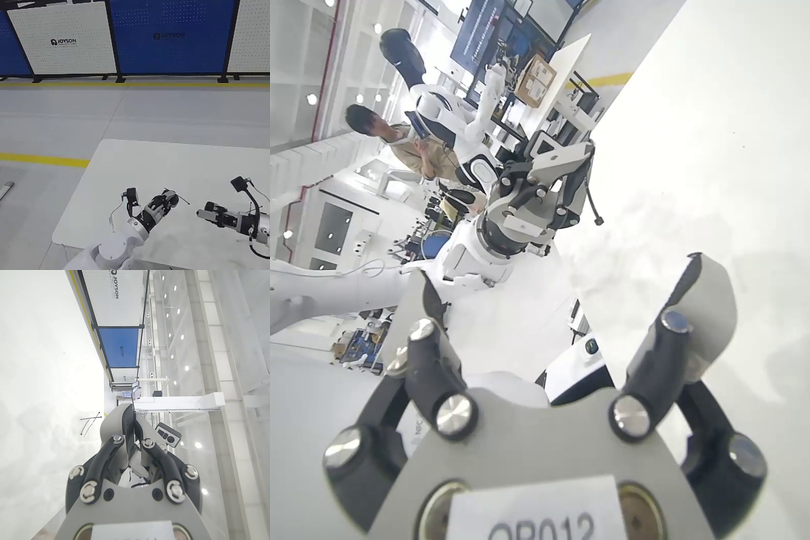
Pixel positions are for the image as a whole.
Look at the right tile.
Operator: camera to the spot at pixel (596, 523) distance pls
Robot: About 1.7 in from the camera.
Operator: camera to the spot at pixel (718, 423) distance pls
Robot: About 2.7 in from the camera.
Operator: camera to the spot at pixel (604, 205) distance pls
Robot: About 16.0 in from the camera.
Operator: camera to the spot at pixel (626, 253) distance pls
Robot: About 12.7 in from the camera.
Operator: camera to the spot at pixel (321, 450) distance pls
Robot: About 11.5 in from the camera.
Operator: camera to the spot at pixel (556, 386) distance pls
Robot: About 30.8 in from the camera.
